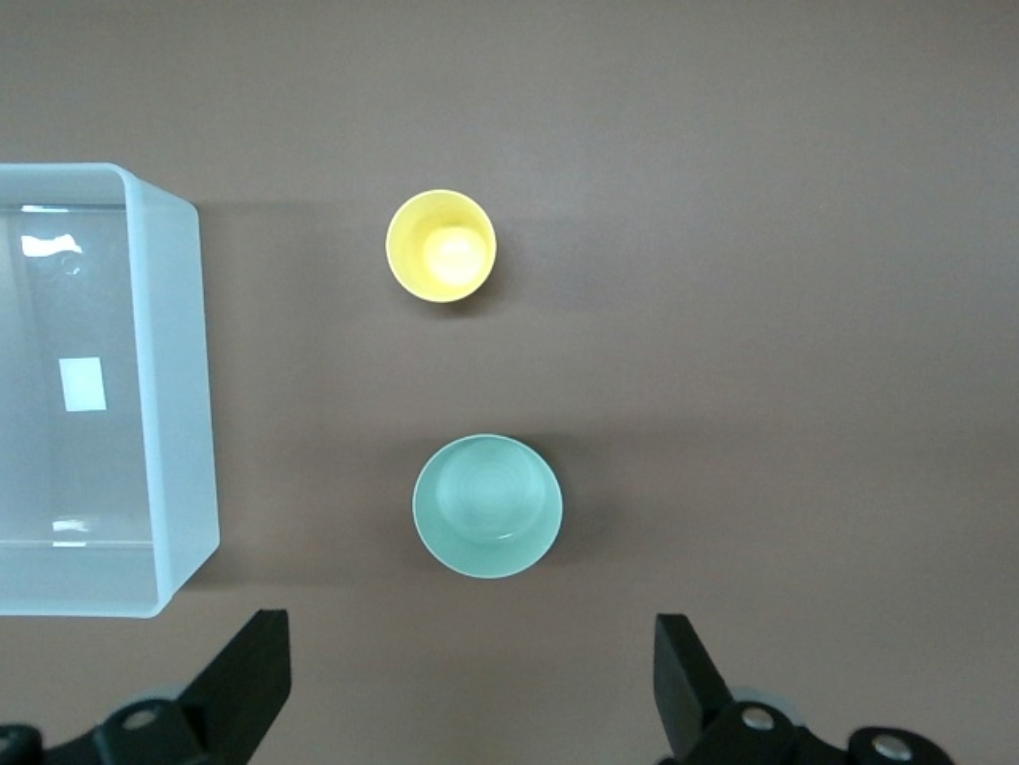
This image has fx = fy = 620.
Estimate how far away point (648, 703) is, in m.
0.563
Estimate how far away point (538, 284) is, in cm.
51.1
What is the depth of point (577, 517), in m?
0.539
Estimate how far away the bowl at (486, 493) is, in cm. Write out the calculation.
Physical size ~ 12.2 cm
Edges: (413, 506), (561, 506)
Size in the image = 561 - 413 = 148 px
Depth = focal length * physical size / size in the image = 620 * 12.2 / 148 = 51.1 cm
